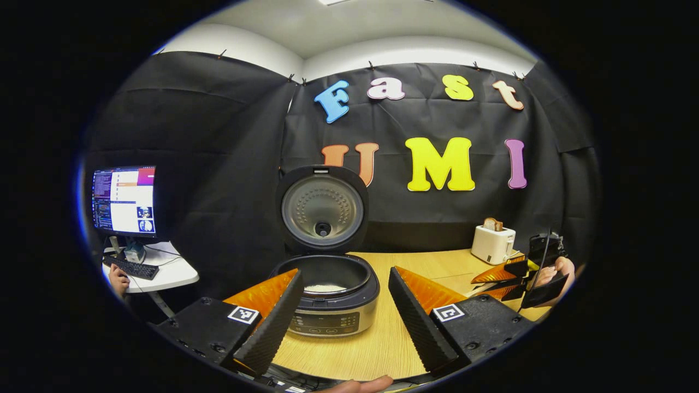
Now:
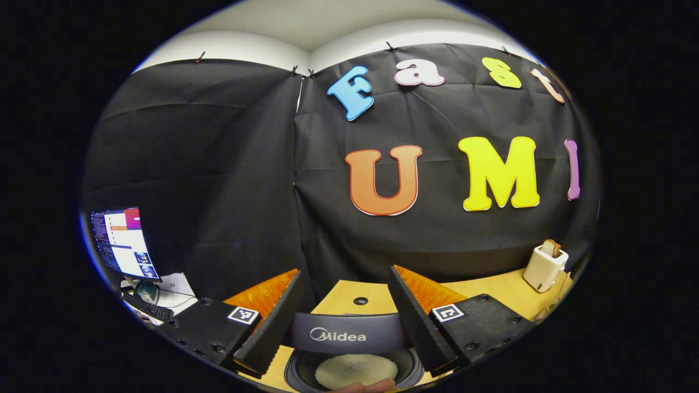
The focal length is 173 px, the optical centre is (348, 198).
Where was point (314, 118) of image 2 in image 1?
[301, 119]
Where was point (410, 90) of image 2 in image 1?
[377, 102]
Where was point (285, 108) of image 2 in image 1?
[279, 108]
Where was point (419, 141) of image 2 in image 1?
[377, 140]
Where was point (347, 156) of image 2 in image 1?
[323, 149]
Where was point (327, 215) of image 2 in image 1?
hidden
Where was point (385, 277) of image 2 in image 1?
[348, 244]
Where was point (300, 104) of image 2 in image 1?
[291, 106]
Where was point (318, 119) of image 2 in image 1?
[304, 120]
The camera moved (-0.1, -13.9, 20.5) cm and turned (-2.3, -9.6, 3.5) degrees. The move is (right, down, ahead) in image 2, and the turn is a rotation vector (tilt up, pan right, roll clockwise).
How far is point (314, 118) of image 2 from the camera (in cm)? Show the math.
Match in image 1: (301, 119)
Lens distortion: too large to triangulate
Estimated depth ≈ 78.3 cm
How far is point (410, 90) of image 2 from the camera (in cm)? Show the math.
Match in image 1: (377, 102)
Lens distortion: too large to triangulate
Estimated depth ≈ 54.3 cm
